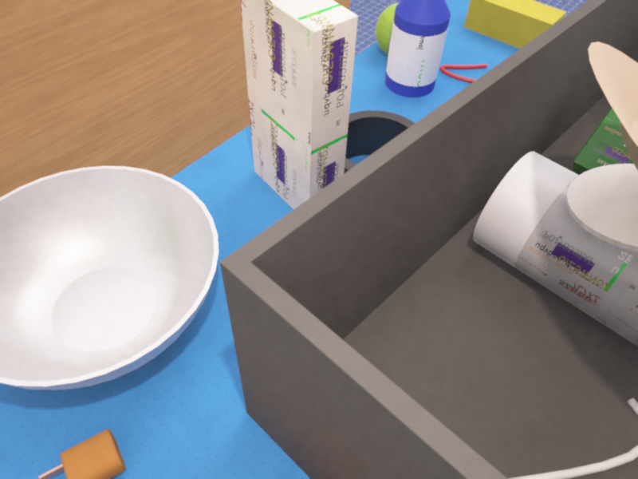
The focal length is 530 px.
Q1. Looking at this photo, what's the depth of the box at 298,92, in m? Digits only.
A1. 0.392

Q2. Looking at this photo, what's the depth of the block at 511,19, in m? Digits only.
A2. 0.683

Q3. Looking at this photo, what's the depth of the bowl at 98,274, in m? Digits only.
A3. 0.436

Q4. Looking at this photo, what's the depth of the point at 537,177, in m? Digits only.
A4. 0.402

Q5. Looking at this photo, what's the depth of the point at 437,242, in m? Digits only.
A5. 0.449

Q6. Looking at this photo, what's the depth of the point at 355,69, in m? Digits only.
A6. 0.654

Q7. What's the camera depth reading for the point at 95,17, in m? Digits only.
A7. 0.618

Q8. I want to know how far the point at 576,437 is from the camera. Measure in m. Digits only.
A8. 0.362

